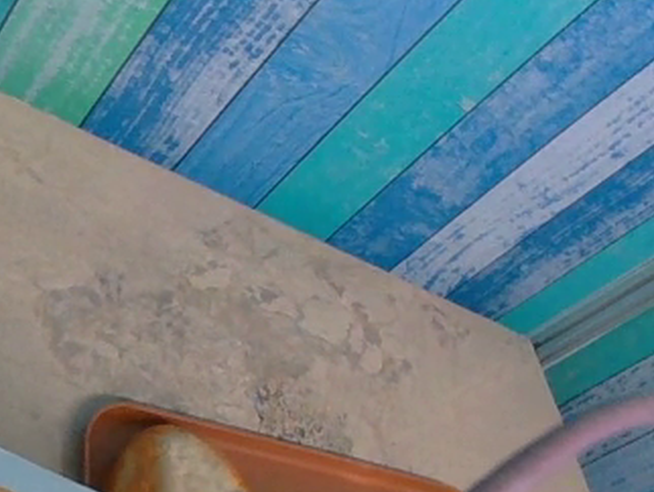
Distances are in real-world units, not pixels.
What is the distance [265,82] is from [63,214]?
0.682 feet

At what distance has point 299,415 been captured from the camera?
605 millimetres

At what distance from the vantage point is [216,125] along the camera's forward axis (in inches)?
26.88

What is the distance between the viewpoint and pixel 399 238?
0.844 metres

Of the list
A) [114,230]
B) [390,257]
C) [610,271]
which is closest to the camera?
[114,230]

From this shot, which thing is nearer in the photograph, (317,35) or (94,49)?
(94,49)

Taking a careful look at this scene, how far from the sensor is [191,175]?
71.7 cm

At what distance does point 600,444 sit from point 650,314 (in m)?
0.160

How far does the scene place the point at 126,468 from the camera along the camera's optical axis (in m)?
0.420

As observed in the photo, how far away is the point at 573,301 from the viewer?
996 millimetres

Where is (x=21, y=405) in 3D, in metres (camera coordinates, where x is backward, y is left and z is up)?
(-0.432, 0.176, -0.091)

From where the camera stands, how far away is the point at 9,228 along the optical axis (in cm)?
50.6

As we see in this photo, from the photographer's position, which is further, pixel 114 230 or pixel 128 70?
pixel 128 70

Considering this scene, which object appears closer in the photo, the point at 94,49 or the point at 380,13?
the point at 94,49

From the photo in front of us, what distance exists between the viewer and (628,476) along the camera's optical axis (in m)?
0.909

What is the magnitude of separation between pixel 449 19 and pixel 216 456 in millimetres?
402

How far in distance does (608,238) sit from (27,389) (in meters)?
0.678

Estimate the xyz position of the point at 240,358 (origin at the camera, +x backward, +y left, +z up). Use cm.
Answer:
(-59.5, 6.6, -8.5)

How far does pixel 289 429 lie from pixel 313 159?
26.4 centimetres

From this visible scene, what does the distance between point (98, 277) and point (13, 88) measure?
18.4cm

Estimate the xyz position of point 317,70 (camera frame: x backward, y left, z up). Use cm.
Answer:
(-66.8, 1.0, 14.3)

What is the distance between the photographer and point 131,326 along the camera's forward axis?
0.534 m

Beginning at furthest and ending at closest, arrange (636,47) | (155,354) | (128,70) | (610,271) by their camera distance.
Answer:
(610,271) → (636,47) → (128,70) → (155,354)
